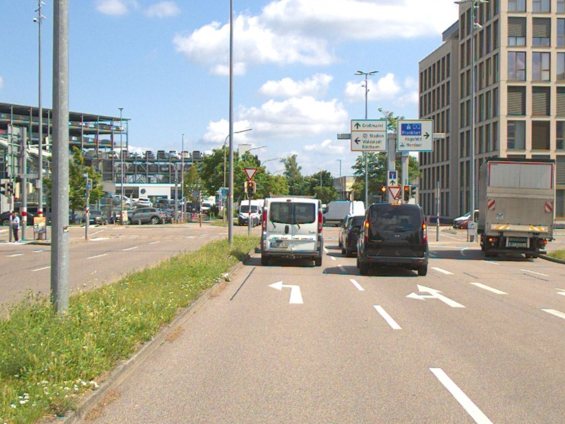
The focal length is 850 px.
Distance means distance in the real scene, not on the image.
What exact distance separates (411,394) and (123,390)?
2.45m

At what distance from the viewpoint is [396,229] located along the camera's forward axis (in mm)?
22027

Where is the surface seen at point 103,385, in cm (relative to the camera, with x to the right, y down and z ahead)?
(-145, 134, 689)

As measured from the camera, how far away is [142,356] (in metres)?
8.40

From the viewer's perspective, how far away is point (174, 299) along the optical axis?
12.8m

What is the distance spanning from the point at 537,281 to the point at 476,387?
48.9 feet

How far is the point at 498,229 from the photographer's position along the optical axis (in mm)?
32021

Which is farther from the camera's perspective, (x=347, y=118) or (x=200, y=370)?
(x=347, y=118)

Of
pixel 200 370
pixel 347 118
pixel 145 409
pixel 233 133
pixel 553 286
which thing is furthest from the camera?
pixel 347 118

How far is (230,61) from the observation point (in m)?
33.1

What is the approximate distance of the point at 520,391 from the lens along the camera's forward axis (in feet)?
24.2

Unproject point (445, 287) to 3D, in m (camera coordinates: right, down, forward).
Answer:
(3.66, 1.62, 18.98)

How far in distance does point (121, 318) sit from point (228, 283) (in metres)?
9.53

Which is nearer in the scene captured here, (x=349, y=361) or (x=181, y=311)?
(x=349, y=361)

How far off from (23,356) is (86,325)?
1.54 m

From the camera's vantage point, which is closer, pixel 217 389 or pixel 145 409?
pixel 145 409

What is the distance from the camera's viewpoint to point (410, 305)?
14.8 meters

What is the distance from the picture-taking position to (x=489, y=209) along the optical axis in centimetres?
3239

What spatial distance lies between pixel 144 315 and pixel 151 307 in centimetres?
83

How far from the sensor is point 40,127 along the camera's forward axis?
48.8m

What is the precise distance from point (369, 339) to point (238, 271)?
12684mm

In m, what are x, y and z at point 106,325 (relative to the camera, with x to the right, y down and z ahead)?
(-1.81, 1.11, 8.78)

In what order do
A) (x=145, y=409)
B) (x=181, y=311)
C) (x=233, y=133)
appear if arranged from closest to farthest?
(x=145, y=409)
(x=181, y=311)
(x=233, y=133)
